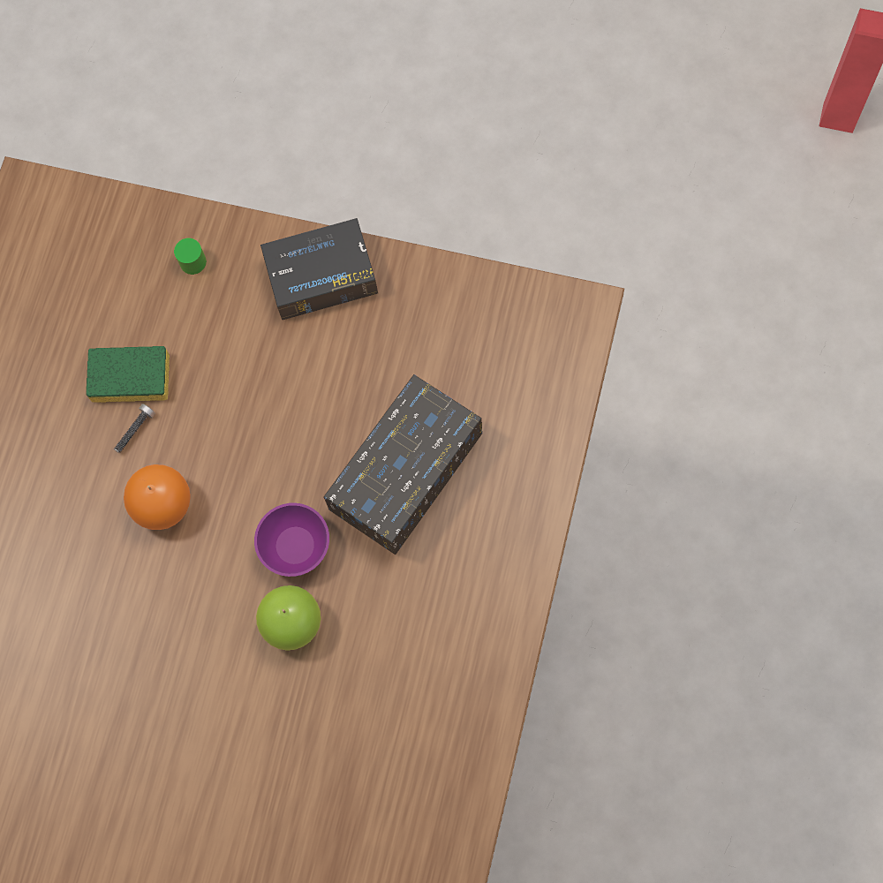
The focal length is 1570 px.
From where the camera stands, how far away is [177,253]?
6.097 feet

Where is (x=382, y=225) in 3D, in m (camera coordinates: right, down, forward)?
(-0.108, -0.397, 2.881)

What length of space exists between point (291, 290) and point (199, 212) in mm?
179

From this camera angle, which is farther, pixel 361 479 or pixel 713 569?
pixel 713 569

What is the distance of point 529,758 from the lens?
2.58 metres

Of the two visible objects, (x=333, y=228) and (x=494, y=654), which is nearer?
(x=494, y=654)

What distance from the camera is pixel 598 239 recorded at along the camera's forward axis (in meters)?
2.85

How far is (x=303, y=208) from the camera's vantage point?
289.7cm

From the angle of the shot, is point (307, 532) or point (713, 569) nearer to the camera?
point (307, 532)

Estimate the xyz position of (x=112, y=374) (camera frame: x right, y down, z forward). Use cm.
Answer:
(-38.3, -7.8, 182.4)

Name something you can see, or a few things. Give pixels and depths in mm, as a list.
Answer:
- box (319,268): 1835 mm
- cylinder (190,256): 1857 mm

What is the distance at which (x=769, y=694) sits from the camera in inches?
102.32

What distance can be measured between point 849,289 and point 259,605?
150.2cm

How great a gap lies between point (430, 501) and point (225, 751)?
0.36 meters

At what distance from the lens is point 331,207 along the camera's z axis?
9.500 feet

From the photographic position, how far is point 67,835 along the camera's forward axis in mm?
1695

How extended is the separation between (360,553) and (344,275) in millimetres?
327

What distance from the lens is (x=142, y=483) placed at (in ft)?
5.71
